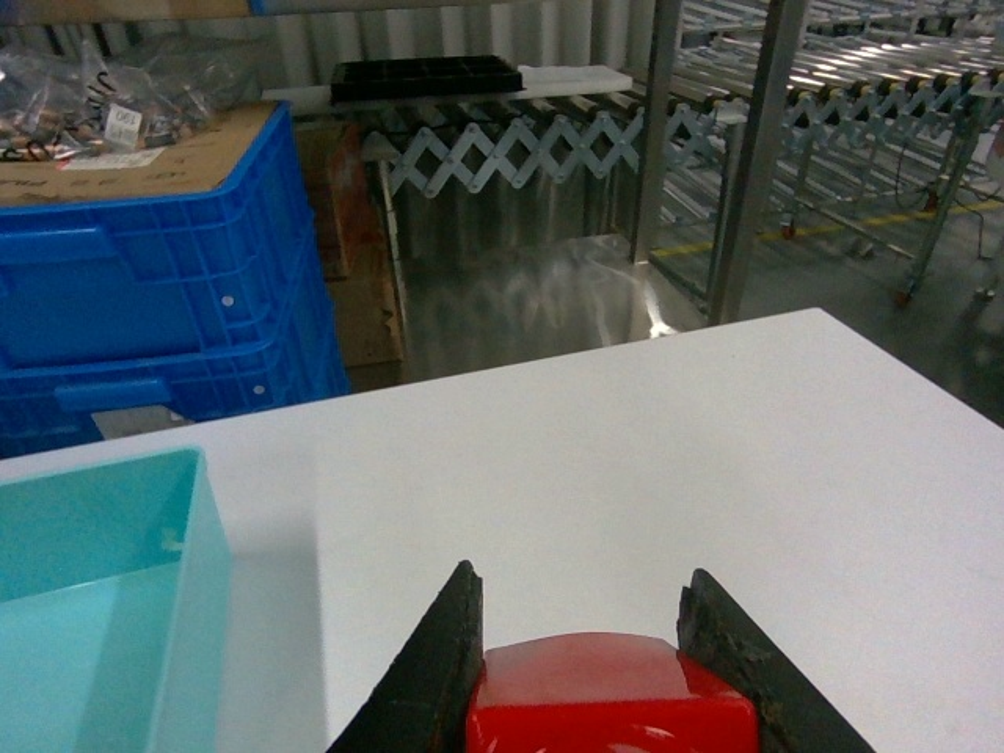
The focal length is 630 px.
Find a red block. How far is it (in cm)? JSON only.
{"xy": [590, 691], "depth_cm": 7.1}
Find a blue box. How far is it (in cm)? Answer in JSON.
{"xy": [113, 549], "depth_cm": 44.1}
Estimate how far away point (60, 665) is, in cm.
40.4
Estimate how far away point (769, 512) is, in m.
0.51
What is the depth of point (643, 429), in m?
0.60
